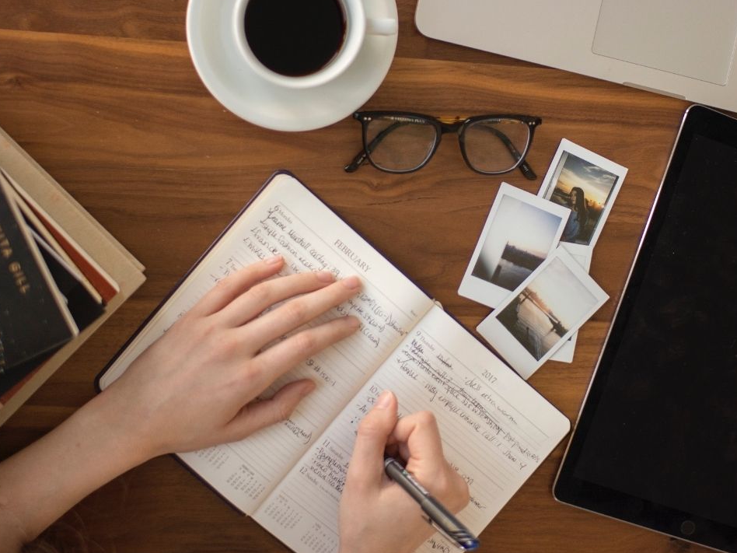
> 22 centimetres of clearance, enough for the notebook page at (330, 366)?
Yep
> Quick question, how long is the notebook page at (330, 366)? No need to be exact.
The longest side of the notebook page at (330, 366) is approximately 24 centimetres.
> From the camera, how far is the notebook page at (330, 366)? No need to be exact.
The z-distance from the camera to the notebook page at (330, 366) is 74 centimetres.
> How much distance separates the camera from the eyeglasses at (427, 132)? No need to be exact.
Along the camera's viewing axis, the eyeglasses at (427, 132) is 74 centimetres out.
